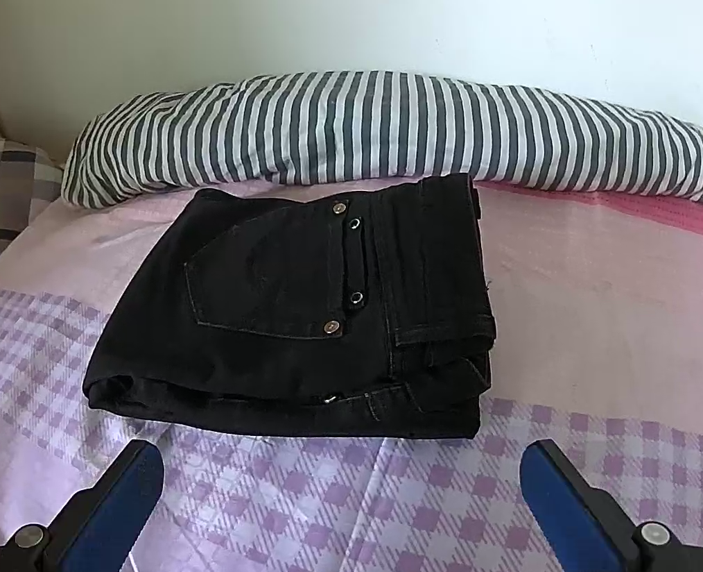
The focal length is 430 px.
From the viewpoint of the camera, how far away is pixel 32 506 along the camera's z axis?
0.708 feet

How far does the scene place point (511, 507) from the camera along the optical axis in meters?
0.202

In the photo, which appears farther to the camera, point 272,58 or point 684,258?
point 272,58

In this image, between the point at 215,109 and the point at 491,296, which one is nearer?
the point at 491,296

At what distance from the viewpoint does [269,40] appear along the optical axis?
0.536 meters

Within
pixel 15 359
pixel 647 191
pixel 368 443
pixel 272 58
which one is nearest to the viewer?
pixel 368 443

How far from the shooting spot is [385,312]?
0.884ft

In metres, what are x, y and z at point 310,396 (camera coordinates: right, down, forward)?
(-0.023, 0.063, 0.238)

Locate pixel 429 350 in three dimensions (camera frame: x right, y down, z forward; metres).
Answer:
(0.044, 0.036, 0.239)

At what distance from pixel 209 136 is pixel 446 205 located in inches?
11.58

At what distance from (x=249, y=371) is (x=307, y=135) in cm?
28.5

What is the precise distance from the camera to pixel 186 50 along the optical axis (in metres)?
0.560

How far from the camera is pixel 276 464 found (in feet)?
0.761

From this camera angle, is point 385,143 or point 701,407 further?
point 385,143

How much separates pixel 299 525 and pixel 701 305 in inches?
14.80

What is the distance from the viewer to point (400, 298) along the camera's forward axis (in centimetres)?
27.0

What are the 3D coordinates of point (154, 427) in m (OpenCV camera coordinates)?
(-0.132, 0.093, 0.255)

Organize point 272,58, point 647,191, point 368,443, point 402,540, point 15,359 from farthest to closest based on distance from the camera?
point 272,58 > point 647,191 > point 15,359 > point 368,443 > point 402,540

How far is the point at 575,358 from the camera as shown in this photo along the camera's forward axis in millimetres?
271

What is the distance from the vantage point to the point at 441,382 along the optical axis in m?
0.230

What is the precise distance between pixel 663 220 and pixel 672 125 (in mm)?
142

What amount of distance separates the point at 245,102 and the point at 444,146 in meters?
0.230

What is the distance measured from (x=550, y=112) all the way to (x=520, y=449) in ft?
1.228
